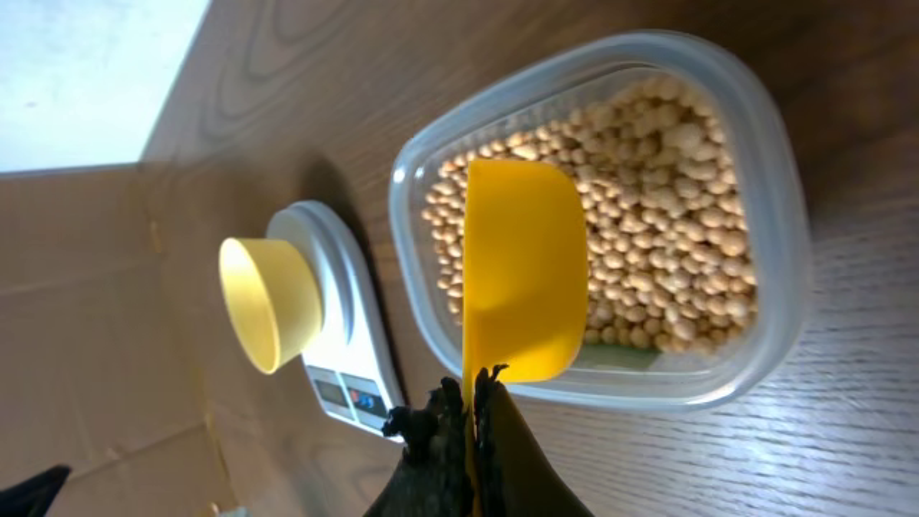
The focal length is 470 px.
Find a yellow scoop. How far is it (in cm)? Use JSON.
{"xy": [524, 244], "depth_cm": 11.4}
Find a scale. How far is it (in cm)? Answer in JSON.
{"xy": [346, 359], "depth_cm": 41.6}
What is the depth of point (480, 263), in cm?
11.1
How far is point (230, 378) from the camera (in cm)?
83.3
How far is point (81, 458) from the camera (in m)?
0.911
